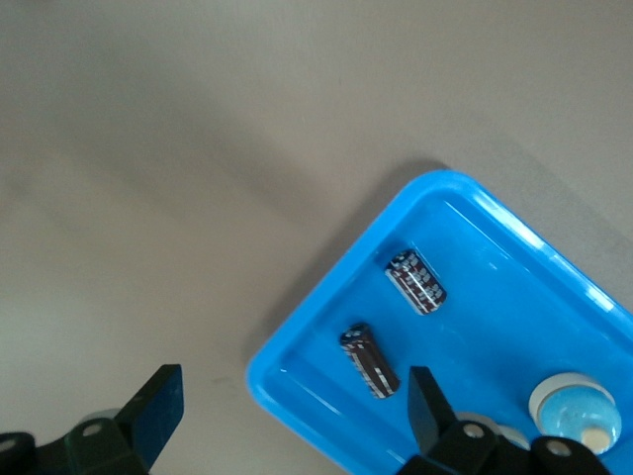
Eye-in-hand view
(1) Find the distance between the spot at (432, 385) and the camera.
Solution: 5 in, roughly.
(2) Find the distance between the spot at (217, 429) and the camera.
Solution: 16 in, roughly.
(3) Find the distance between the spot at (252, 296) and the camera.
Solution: 14 in, roughly.
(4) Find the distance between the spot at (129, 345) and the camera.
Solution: 15 in, roughly.
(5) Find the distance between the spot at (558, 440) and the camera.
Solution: 4 in, roughly.
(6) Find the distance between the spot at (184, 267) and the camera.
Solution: 14 in, roughly.
